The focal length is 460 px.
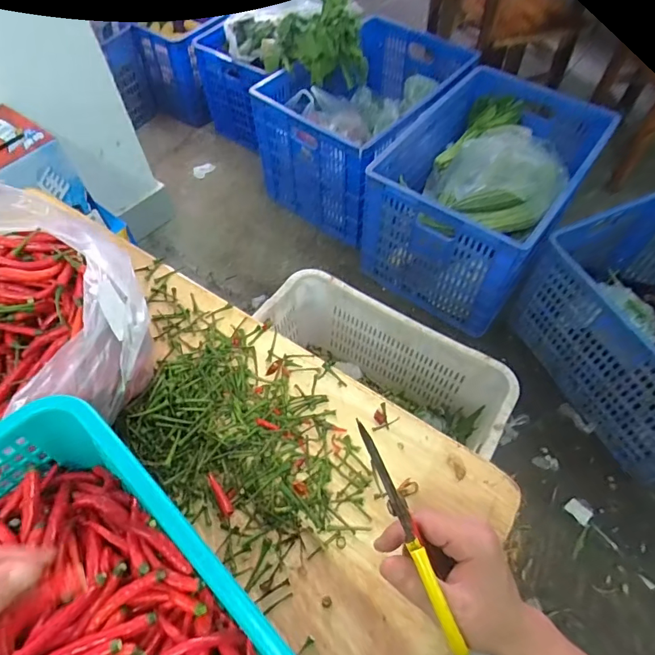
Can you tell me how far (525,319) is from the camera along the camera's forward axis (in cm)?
139.7

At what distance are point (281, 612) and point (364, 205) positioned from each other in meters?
1.139

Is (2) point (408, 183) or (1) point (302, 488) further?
(2) point (408, 183)

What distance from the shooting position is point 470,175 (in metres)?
1.404

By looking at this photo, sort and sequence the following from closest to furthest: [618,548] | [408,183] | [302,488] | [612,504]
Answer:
[302,488] < [618,548] < [612,504] < [408,183]

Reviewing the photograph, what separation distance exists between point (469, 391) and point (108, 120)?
1248 millimetres

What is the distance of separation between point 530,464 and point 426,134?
3.350ft

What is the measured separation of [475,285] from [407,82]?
0.962m

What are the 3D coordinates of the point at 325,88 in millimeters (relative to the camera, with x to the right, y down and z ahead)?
(-7, -803, 1539)

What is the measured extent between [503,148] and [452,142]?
0.788 feet

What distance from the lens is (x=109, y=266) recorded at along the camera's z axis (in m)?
0.464

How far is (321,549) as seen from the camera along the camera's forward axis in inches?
15.99

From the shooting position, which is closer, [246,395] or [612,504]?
[246,395]

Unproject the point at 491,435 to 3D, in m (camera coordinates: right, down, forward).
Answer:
(0.342, 0.224, 0.954)

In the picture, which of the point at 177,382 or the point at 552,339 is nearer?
the point at 177,382

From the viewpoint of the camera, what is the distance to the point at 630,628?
1.004m

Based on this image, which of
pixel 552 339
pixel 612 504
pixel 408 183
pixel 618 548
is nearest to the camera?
pixel 618 548

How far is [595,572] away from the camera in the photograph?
1037mm

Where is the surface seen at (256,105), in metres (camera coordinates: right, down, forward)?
(-0.227, -0.712, 1.469)

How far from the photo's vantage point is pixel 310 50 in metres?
1.478

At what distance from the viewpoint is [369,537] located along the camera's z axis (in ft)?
1.356

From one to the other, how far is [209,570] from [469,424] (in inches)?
38.74

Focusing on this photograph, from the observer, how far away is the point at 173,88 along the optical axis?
1896mm
